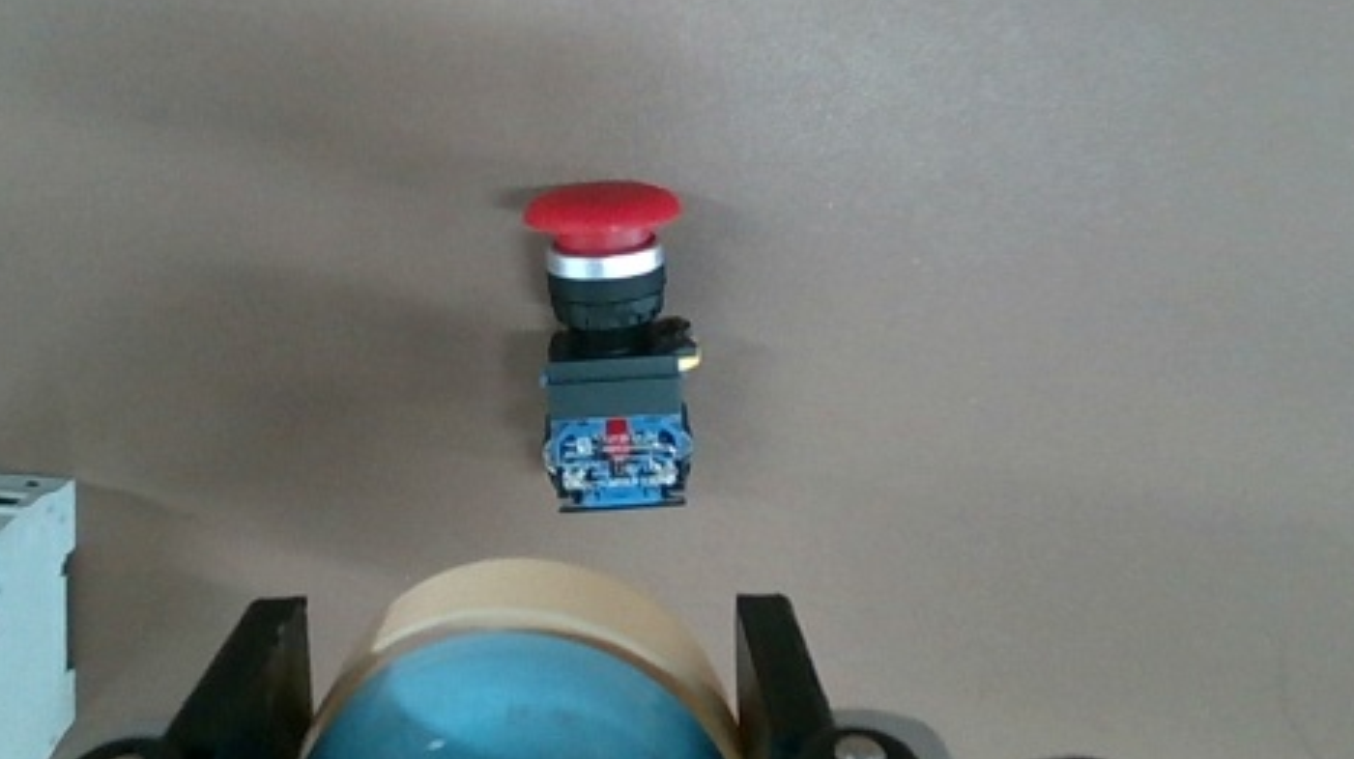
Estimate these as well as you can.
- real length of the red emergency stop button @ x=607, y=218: 3 centimeters
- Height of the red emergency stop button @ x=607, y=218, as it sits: 3 centimeters
